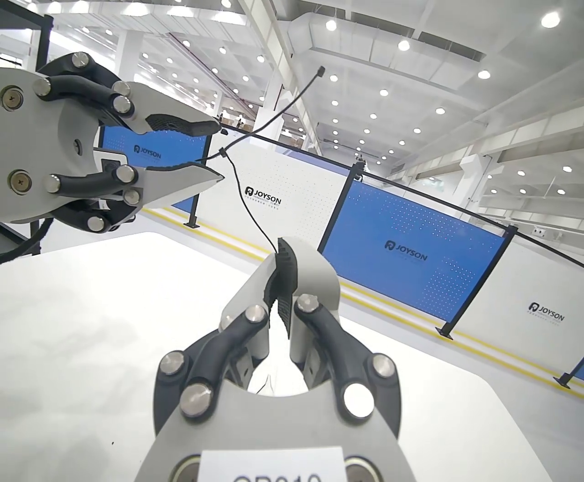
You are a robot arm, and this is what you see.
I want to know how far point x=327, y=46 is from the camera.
400.3 cm or so.
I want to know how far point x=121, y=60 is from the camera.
423.9 cm or so.
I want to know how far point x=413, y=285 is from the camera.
207.1 cm or so.
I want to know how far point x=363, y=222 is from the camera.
205.1 cm or so.
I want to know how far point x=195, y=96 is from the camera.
661.2 cm or so.
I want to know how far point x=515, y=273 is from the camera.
184.2 cm or so.
